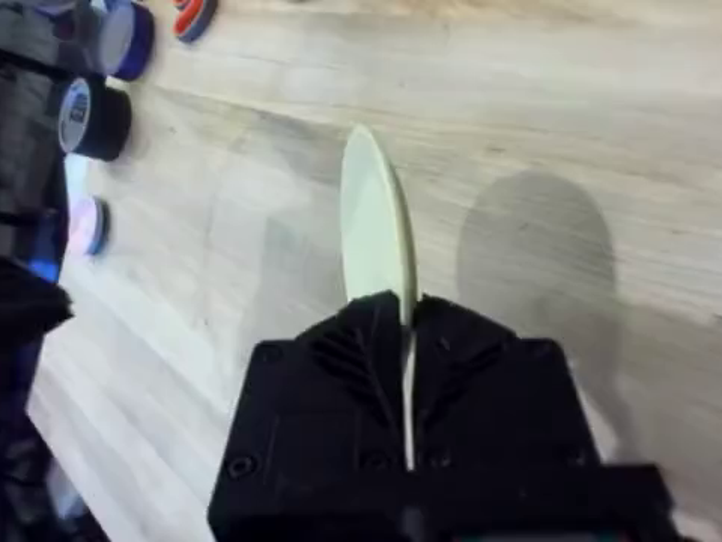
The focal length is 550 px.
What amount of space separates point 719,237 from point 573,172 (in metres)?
0.084

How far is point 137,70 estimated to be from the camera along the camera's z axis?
69.1cm

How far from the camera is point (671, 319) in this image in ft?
0.877

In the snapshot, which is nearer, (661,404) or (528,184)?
(661,404)

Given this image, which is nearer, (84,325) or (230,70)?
(230,70)

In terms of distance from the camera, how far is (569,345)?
0.303 m

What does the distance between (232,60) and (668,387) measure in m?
0.490

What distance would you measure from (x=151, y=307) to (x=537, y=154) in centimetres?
46.7

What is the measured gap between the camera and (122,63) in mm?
680

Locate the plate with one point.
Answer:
[375, 219]

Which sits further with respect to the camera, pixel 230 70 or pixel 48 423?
pixel 48 423

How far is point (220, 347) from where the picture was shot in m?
0.533

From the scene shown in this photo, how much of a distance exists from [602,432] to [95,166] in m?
0.720

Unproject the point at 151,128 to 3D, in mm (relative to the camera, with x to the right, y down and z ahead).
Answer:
(-246, -168, 666)

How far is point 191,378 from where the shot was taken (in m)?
0.560

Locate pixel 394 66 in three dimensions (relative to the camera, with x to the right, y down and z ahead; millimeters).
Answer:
(26, -153, 409)

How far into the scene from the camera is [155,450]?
1.946 ft

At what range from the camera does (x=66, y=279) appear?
0.797 meters
